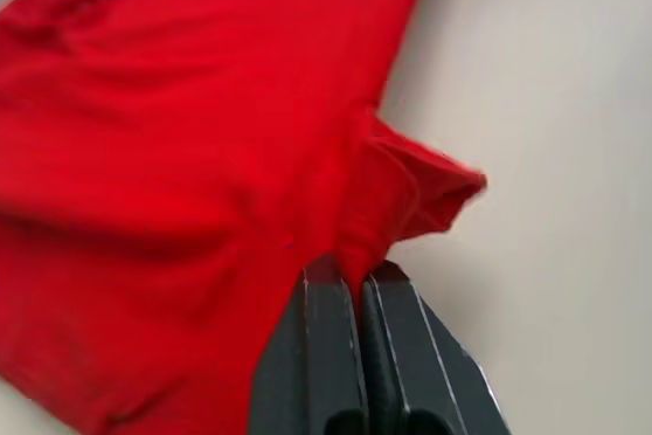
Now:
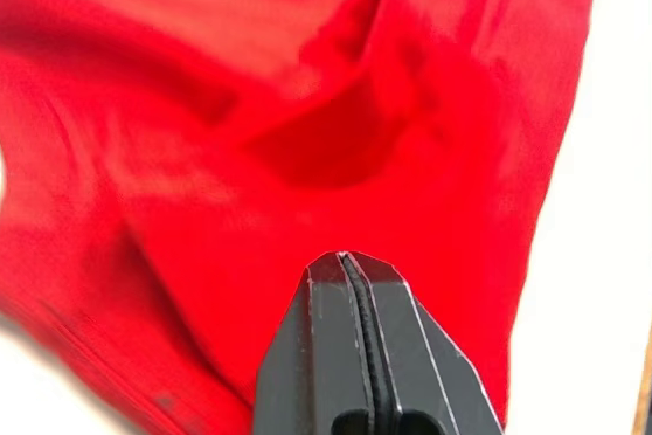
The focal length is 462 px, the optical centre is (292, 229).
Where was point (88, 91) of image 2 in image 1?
hidden
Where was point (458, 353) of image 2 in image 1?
on the gripper
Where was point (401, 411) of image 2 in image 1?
on the gripper
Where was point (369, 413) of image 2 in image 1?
on the gripper
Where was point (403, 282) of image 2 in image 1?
on the gripper
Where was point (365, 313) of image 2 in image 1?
on the gripper
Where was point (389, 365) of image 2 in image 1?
on the gripper
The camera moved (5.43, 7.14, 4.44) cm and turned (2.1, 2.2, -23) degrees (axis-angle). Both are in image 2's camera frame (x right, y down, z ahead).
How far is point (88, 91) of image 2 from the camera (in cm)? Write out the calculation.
Same point in image 1: hidden, so can't triangulate
Estimated depth ≈ 14.6 cm
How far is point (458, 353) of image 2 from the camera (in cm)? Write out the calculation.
Same point in image 1: it moves with the camera, so can't triangulate
Estimated depth ≈ 6.4 cm
